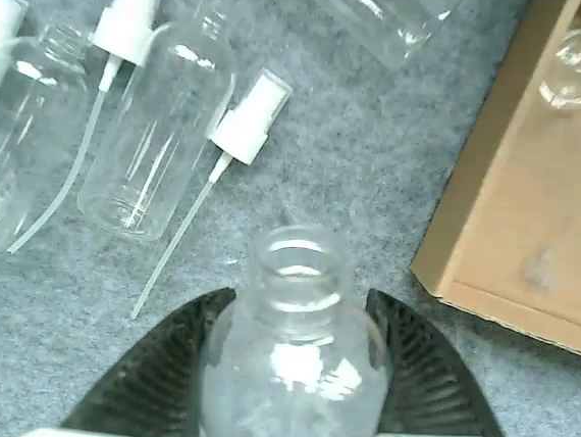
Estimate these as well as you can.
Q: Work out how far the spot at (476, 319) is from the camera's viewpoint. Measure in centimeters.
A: 25.2 cm
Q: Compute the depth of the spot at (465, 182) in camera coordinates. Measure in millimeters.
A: 211 mm
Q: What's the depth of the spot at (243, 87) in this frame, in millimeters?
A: 221 mm
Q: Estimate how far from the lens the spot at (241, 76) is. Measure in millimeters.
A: 219 mm
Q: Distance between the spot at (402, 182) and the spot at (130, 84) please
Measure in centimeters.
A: 14.1 cm
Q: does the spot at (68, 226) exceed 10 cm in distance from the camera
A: yes
